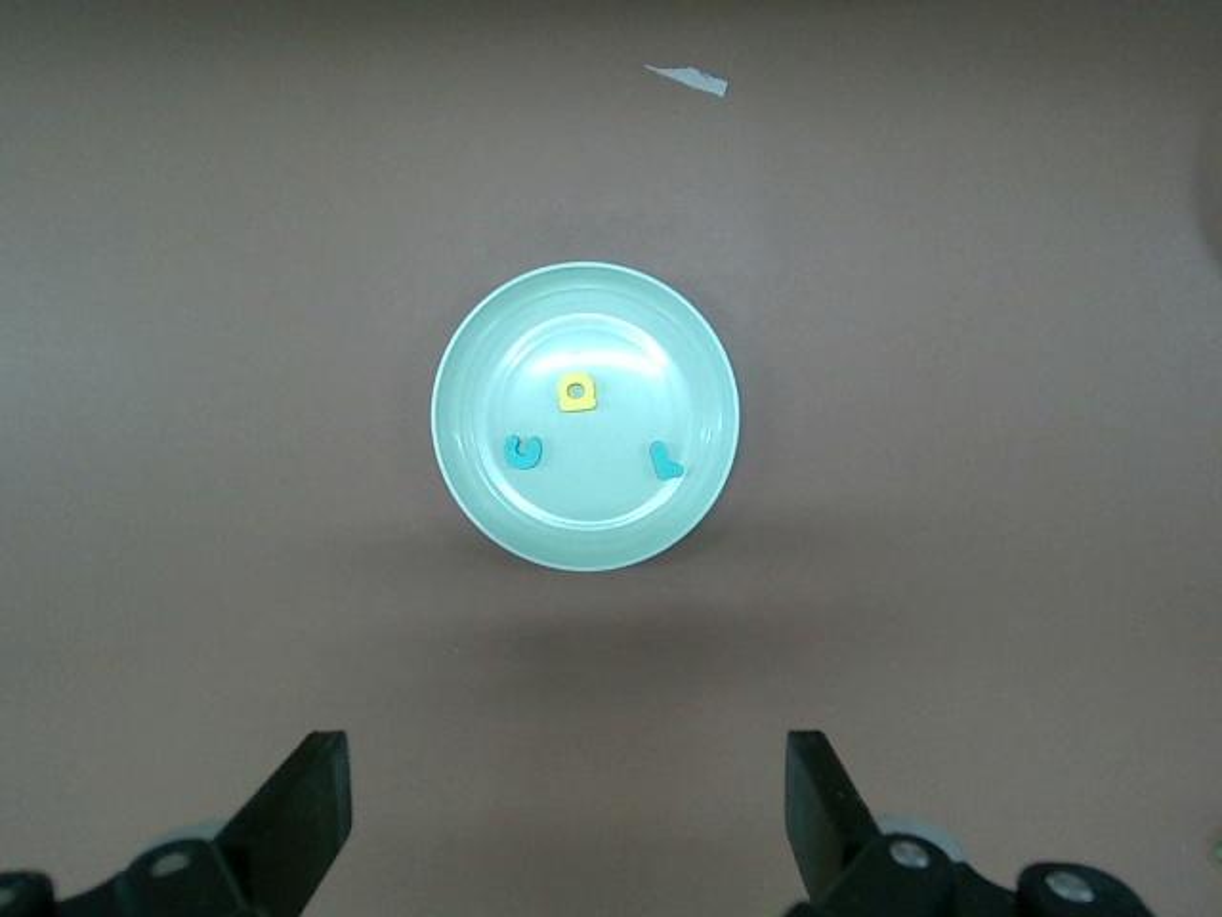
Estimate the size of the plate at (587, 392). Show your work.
True size ≈ 19.8 cm
Edge pixels: (585, 262), (585, 570)
Size in pixels = 570 - 262 = 308 px
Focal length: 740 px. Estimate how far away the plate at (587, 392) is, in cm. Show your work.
Depth = focal length × true size / size in pixels = 740 × 19.8 / 308 = 47.6 cm
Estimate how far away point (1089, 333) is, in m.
0.489
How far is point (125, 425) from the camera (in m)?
0.505
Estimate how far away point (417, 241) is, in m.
0.492
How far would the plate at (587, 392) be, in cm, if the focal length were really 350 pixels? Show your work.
Depth = focal length × true size / size in pixels = 350 × 19.8 / 308 = 22.5 cm
